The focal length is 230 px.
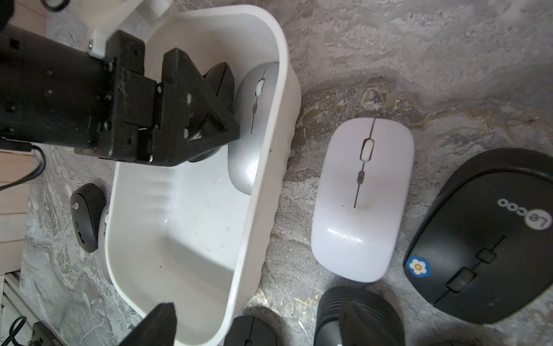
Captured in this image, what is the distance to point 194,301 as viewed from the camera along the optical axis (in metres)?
0.216

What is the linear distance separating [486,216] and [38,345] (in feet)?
2.149

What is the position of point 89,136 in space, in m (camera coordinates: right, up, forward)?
(-0.118, 0.021, 0.138)

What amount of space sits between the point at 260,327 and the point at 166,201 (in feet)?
0.542

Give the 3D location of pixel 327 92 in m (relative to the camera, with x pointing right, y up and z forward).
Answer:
(0.043, 0.064, 0.205)

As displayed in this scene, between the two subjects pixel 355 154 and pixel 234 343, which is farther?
pixel 234 343

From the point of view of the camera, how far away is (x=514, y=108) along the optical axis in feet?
0.510

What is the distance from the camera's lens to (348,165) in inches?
6.65

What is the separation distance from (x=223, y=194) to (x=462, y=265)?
0.633 feet

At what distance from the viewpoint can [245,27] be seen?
0.180m

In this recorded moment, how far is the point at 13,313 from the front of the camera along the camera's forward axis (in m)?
0.456

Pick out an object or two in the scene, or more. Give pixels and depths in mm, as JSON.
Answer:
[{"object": "white mouse", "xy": [362, 197], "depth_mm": 162}]

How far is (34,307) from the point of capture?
0.419 metres

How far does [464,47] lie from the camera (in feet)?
0.552

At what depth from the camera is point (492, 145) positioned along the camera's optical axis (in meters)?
0.158

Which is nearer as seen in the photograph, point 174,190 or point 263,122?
point 263,122

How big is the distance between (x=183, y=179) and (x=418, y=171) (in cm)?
23.0

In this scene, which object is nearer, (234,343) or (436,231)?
(436,231)
